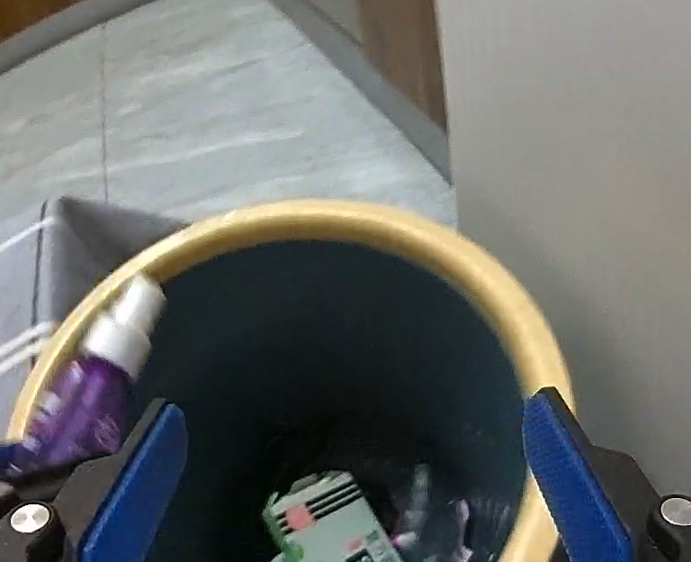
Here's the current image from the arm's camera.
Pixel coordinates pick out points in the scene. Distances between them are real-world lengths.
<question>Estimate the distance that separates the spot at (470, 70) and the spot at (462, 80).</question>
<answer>0.013 metres</answer>
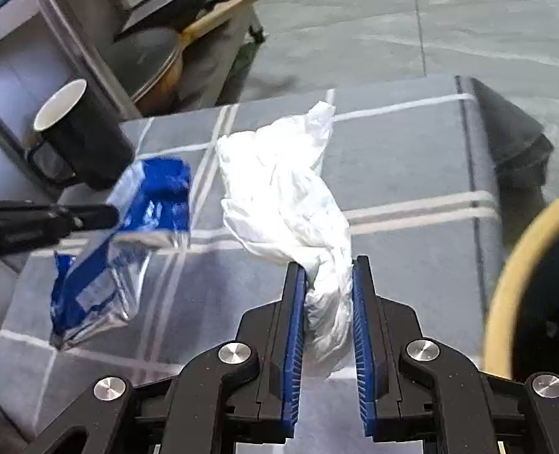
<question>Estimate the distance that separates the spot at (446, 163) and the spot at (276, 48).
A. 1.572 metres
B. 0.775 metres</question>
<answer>B. 0.775 metres</answer>
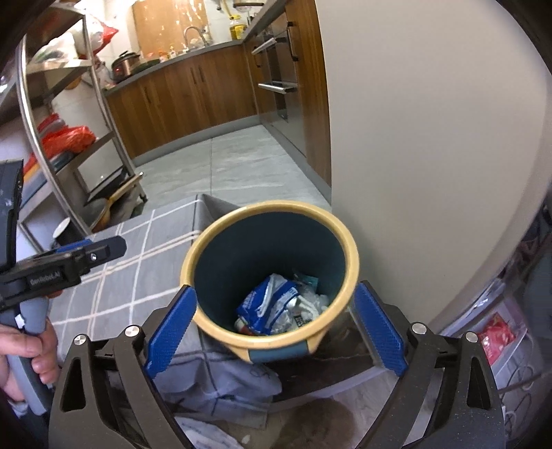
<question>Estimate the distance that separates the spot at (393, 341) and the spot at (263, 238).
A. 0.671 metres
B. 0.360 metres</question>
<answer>B. 0.360 metres</answer>
